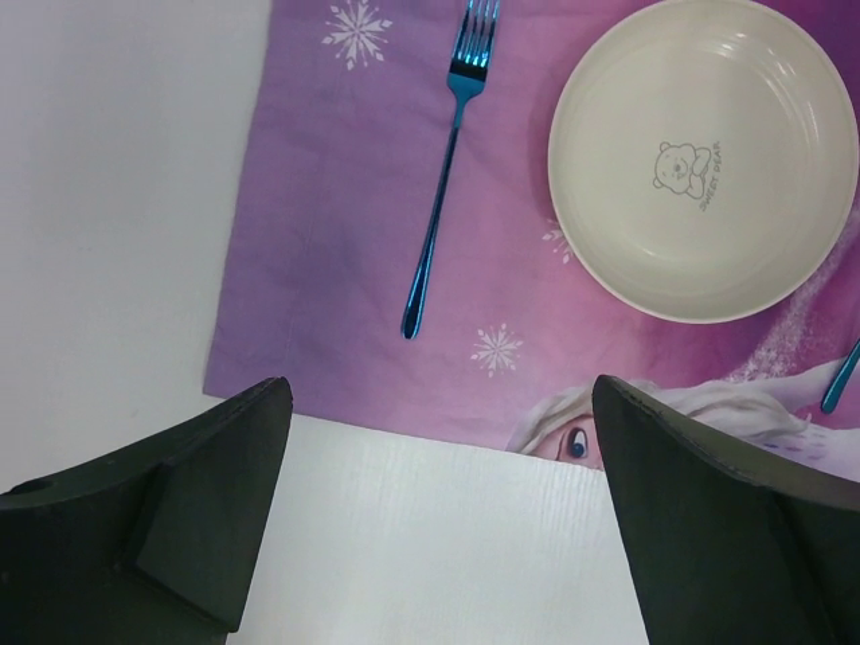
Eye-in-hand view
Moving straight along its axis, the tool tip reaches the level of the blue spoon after 11.9cm.
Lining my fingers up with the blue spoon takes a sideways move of 27.9cm right.
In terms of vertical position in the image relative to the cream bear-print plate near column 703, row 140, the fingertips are further down.
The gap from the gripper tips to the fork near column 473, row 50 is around 26.0cm.
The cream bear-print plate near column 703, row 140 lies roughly 29.4cm from the fingertips.
